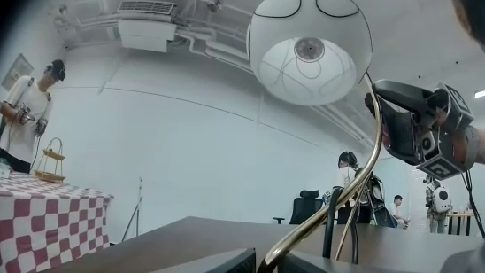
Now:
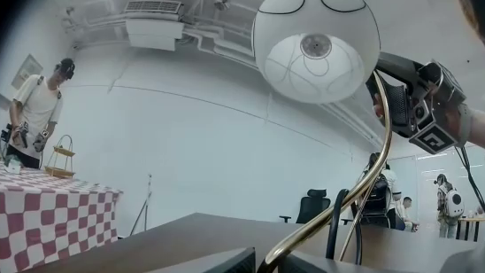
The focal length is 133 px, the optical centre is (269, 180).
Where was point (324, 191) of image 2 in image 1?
[316, 192]
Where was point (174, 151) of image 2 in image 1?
[166, 153]
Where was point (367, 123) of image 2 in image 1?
[358, 124]
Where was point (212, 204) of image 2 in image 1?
[205, 207]
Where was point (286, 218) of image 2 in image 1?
[279, 219]
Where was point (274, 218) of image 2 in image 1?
[268, 220]
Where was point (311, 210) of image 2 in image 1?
[304, 211]
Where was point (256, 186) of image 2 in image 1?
[249, 188]
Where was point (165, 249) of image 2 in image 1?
[161, 253]
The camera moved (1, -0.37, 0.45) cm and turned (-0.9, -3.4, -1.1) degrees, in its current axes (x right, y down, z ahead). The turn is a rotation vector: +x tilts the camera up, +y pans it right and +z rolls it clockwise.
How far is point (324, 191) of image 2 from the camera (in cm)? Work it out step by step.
Match in image 1: (316, 192)
Lens distortion: small
With the camera's turn undone = (316, 192) rotated by (0.9, 3.4, 1.1) degrees = (325, 191)
Parallax in x = 325 - 324 = 1 px, too small to triangulate
Depth by eye ~ 234.8 cm
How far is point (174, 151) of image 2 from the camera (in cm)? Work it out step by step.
Match in image 1: (166, 153)
Lens distortion: too large to triangulate
Depth by eye ~ 151.7 cm
